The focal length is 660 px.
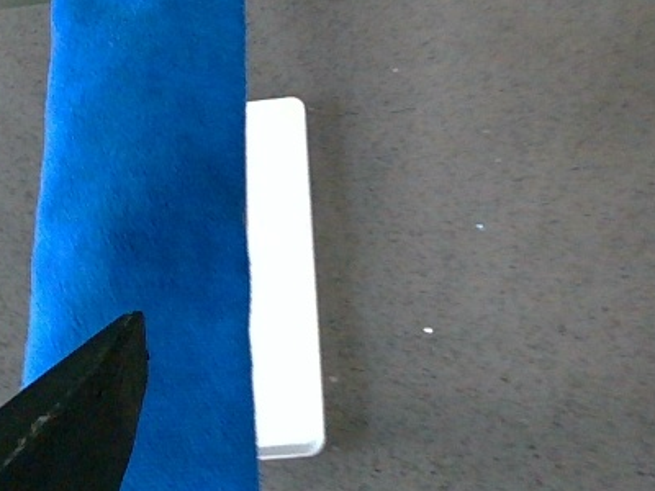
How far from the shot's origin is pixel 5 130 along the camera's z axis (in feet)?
1.68

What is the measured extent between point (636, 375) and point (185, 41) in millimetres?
327

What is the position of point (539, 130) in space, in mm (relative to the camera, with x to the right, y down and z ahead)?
(153, -83, 464)

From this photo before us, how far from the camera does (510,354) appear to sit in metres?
0.41

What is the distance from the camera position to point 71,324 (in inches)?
10.76

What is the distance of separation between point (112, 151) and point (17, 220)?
0.23 meters

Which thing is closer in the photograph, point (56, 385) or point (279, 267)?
point (56, 385)

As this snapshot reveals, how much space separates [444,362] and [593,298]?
10.5 centimetres

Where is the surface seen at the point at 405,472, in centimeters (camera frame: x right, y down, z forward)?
(4.6, 13.4, 39.5)

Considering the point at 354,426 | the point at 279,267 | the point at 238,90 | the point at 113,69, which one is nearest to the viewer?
the point at 113,69

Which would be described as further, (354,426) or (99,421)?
(354,426)

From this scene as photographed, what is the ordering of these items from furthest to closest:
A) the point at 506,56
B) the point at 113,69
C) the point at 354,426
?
1. the point at 506,56
2. the point at 354,426
3. the point at 113,69

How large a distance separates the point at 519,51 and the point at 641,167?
12.6cm

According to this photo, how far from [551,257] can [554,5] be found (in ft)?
0.70

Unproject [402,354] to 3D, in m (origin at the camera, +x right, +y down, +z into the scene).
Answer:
(0.047, 0.069, 0.418)

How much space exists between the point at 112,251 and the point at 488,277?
0.813ft

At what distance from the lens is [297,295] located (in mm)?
437

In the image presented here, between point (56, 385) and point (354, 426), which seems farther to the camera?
point (354, 426)

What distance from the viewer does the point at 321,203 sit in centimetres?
46.1

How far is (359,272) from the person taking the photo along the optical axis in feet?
1.45

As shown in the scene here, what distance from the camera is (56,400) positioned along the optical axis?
3.13 inches

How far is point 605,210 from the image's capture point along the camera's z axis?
438mm

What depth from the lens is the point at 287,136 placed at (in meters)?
0.48
